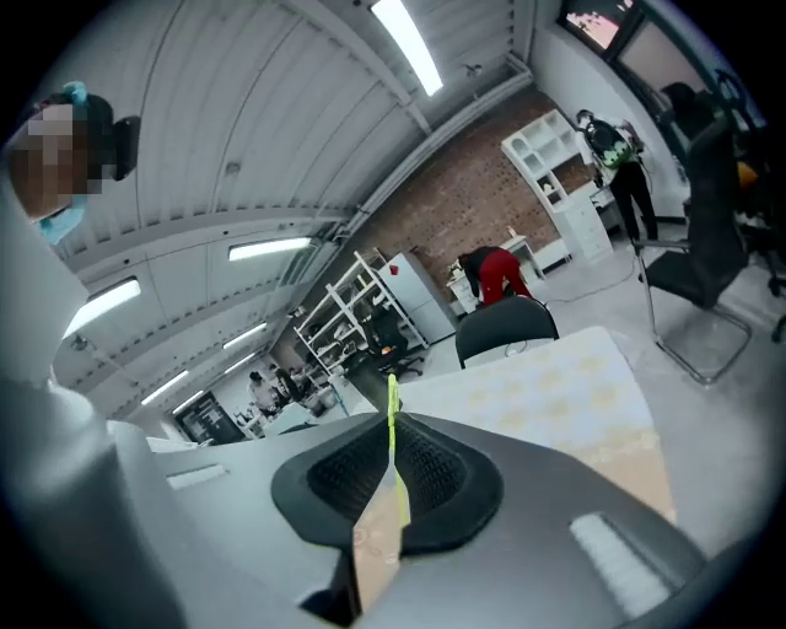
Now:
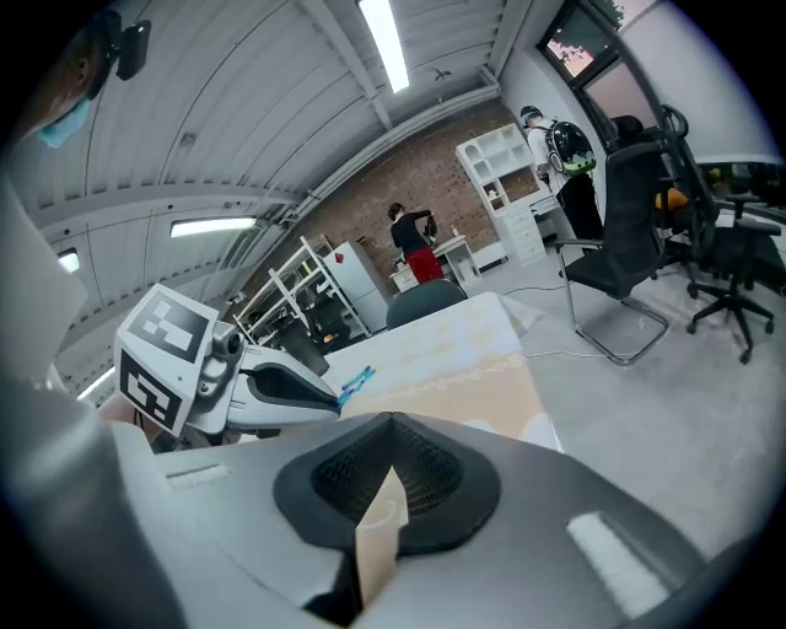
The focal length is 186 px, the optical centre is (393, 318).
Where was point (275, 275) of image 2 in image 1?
[332, 290]
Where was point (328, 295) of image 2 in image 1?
[384, 307]
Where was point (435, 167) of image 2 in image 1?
[482, 166]
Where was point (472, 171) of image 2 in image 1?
[522, 165]
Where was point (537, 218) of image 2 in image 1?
[599, 210]
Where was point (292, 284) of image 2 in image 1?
[349, 297]
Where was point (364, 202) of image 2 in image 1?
[413, 210]
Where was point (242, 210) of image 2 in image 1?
[296, 231]
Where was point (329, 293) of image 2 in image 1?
[385, 304]
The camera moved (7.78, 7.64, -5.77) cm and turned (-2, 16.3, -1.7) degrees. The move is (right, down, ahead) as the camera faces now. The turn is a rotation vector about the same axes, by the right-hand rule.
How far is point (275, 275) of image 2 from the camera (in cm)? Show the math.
In image 1: (332, 290)
Lens distortion: too large to triangulate
Depth ≈ 292.1 cm
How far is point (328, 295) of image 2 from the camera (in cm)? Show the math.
In image 1: (384, 307)
Lens distortion: small
With the camera's turn undone = (384, 307) rotated by (2, -16.3, 1.7) degrees = (329, 299)
Shift in y = 299 - 295 = 4 px, too small to triangulate
Depth ≈ 280.7 cm
